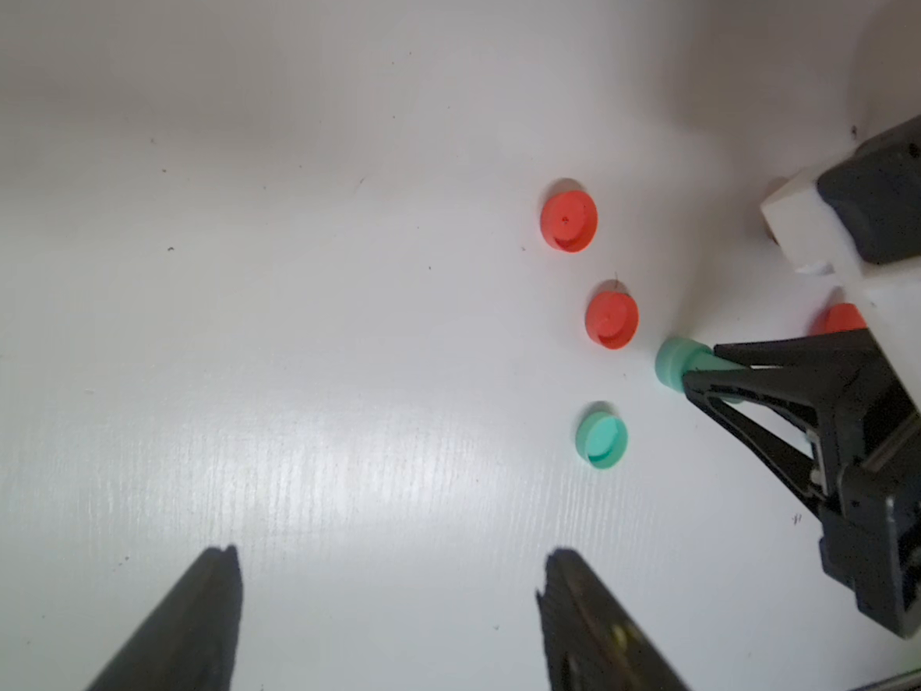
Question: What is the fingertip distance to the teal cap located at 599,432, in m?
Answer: 0.201 metres.

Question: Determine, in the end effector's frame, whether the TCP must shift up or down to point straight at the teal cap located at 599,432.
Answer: Down.

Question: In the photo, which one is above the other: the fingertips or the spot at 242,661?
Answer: The fingertips.

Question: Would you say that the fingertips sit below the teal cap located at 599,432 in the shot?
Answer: Yes.

